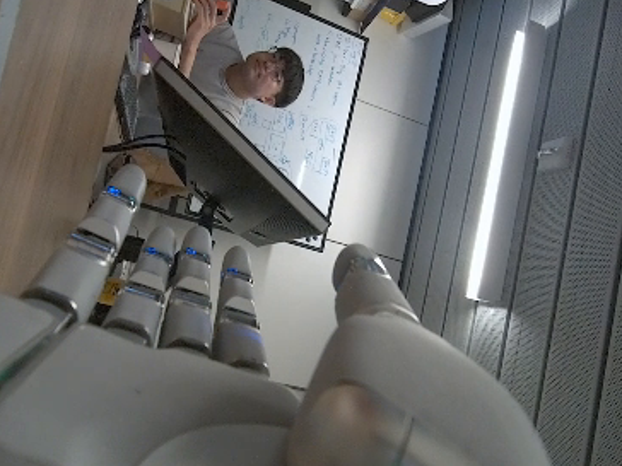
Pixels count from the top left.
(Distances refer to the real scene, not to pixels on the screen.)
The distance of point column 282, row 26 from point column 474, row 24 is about 1.2 metres.
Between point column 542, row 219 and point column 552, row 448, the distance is 0.8 metres.
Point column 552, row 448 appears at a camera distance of 1.4 metres.
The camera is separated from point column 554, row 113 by 1.8 metres.
